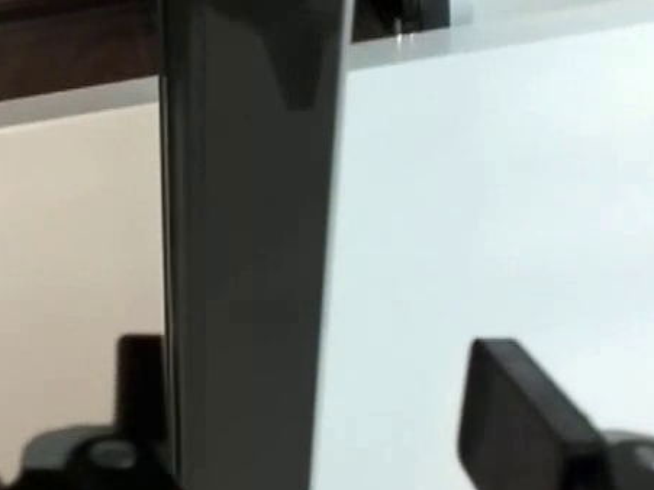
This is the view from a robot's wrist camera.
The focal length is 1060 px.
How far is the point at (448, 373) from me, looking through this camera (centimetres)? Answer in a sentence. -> From the viewpoint of this photo, the point at (448, 373) is 64.0 cm away.
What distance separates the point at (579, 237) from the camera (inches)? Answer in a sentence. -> The point at (579, 237) appears at a camera distance of 23.8 in.
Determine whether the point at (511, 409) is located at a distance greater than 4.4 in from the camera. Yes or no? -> Yes
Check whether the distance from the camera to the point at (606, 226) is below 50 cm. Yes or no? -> No
